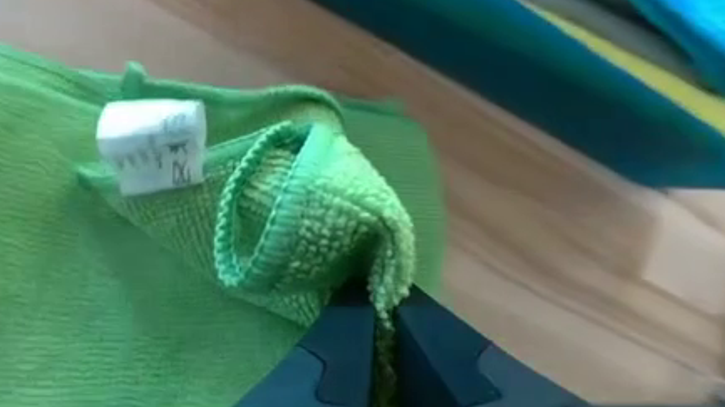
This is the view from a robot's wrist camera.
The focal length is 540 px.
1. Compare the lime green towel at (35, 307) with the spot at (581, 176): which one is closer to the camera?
the lime green towel at (35, 307)
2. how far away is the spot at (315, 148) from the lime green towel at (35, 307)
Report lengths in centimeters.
11.2 centimetres
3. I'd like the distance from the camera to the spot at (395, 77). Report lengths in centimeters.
23.3 centimetres
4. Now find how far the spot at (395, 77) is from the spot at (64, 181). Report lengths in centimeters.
13.6 centimetres
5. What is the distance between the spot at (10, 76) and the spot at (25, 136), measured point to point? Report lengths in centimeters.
2.0 centimetres
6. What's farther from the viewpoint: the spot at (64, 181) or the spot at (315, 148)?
the spot at (64, 181)
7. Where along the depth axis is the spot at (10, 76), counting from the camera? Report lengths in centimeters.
16.2 centimetres
